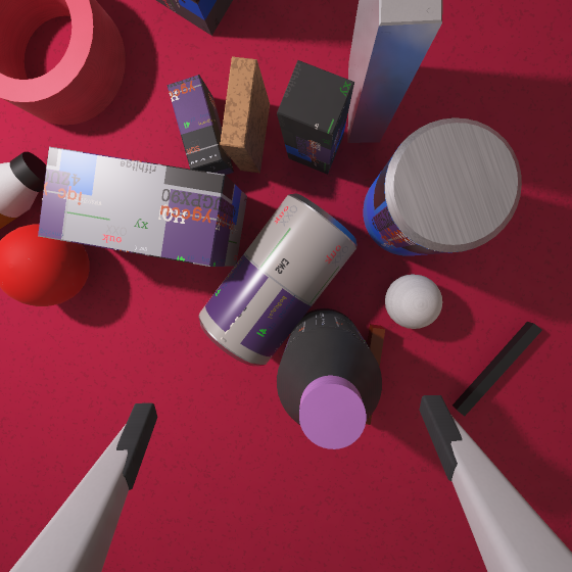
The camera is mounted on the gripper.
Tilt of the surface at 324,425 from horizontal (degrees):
0 degrees
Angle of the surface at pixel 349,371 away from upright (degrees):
29 degrees
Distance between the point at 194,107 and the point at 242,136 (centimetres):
6.2 centimeters
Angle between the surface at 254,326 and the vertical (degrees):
75 degrees
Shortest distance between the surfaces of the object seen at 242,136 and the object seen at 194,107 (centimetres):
0.6 centimeters
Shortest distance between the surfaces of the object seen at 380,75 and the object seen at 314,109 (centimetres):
0.4 centimeters
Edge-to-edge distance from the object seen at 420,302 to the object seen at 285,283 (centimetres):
4.1 centimeters
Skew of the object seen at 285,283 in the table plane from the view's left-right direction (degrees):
53 degrees
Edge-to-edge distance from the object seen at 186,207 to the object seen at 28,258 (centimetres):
0.5 centimeters
